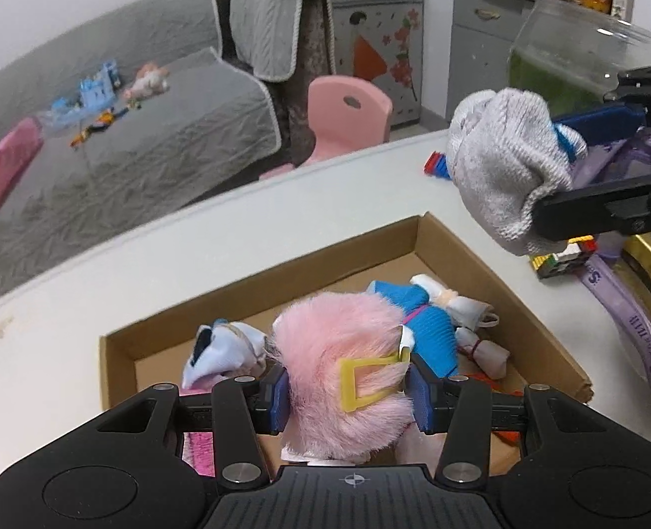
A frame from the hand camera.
Comparing how far the point at (x=71, y=187) and the point at (x=392, y=328) are from the camera, the nearer is the point at (x=392, y=328).
Between the point at (x=460, y=449) and the point at (x=596, y=162), the one more in the foreground is the point at (x=460, y=449).
From where the picture was taken, the point at (x=130, y=204) is about 99.5 cm away.
Of the point at (x=191, y=241) and the point at (x=552, y=315), the lower depth value goes to the point at (x=552, y=315).
Going straight from the point at (x=392, y=328) to the point at (x=596, y=162) covers 29.7 cm.
